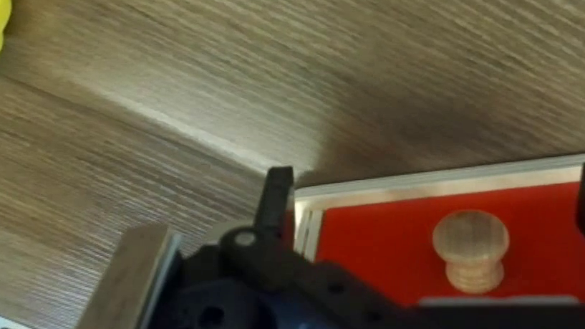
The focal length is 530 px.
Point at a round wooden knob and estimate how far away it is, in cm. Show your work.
Location: (470, 244)
Edge pixels: (434, 251), (506, 251)
Span in the image = 506 − 434 = 72 px
True span ≈ 2.2 cm
Depth = focal length × true span / span in the image = 530 × 2.2 / 72 = 16.2 cm
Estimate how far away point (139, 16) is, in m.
0.206
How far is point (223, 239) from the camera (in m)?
0.113
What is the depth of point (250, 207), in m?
0.246
